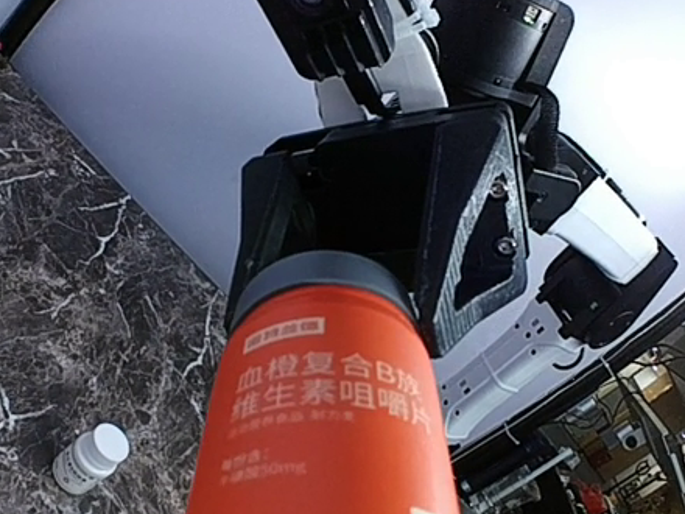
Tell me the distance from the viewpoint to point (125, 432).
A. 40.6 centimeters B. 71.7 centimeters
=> A
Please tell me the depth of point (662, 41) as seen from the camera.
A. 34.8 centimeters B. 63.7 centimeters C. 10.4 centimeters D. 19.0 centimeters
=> B
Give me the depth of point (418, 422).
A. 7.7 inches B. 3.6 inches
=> B
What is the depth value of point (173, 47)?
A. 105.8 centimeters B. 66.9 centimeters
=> B
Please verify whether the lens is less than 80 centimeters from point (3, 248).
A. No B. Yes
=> B
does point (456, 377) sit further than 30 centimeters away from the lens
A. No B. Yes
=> B
